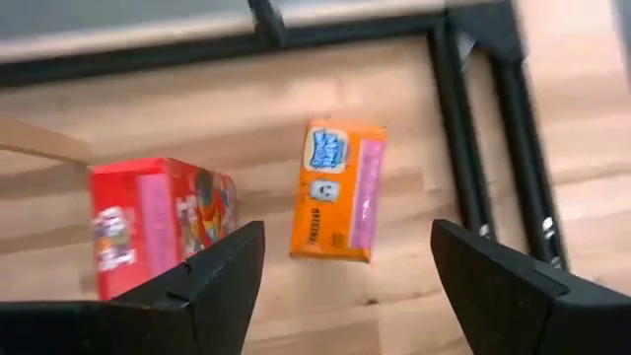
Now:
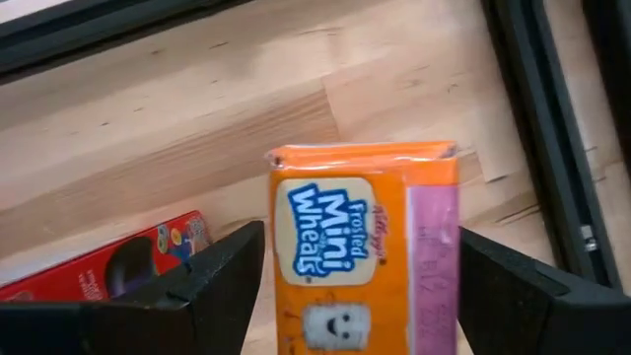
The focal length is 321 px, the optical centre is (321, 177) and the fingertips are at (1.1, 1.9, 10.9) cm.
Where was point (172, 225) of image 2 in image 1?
[220, 177]
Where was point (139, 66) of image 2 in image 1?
[211, 79]
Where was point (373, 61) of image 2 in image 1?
[361, 104]
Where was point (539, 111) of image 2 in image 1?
[459, 144]
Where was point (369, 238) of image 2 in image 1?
[343, 155]
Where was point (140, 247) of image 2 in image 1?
[207, 177]
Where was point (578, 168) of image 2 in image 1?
[482, 191]
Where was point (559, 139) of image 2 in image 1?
[470, 167]
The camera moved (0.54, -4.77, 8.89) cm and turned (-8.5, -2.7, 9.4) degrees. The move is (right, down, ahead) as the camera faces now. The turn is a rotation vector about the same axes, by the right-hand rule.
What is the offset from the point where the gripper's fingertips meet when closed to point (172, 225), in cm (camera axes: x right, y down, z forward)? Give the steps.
In image 1: (220, 177)
Lens distortion: small
Without the rotation = (220, 177) rotated by (8.5, 2.7, -9.4) degrees = (233, 145)
Disparity in y = 145 - 225 = -80 px
Pixels from centre = 145 - 177 = -32 px
Depth = (focal length * move down - pixels from centre * move ahead) / disparity = (321 * (-4.77) - (-32) * 8.89) / (-80) = (-1531.17 - (-284.48)) / (-80) = -1246.69 / (-80) = 15.6 cm
Right of the camera = (x - centre x) * depth / focal length = (172 - 321) * 15.6 / 321 = -7.2 cm
Down from the camera = (y - centre y) * depth / focal length = (225 - 177) * 15.6 / 321 = 2.3 cm
From the fingertips = (right, down, depth) - fingertips = (-7.2, 2.3, 15.6) - (1.1, 1.9, 10.9) = (-8.3, 0.4, 4.7) cm
If I closed now, would that point be between the fingertips? no
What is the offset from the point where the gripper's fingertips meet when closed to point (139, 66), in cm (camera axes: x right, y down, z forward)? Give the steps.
In image 1: (211, 79)
Lens distortion: small
Without the rotation = (211, 79) rotated by (8.5, 2.7, -9.4) degrees = (203, 46)
Disparity in x = 203 - 139 = 64 px
Pixels from centre = 203 - 321 = -118 px
Depth = (focal length * move right - pixels from centre * move ahead) / disparity = (321 * 0.54 - (-118) * 8.89) / 64 = (173.34 - (-1049.02)) / 64 = 1222.36 / 64 = 19.1 cm
Right of the camera ~ -11.0 cm
Down from the camera ~ -6.7 cm
From the fingertips = (right, down, depth) - fingertips = (-11.0, -6.7, 19.1) - (1.1, 1.9, 10.9) = (-12.1, -8.6, 8.2) cm
If I closed now, would that point be between the fingertips? no
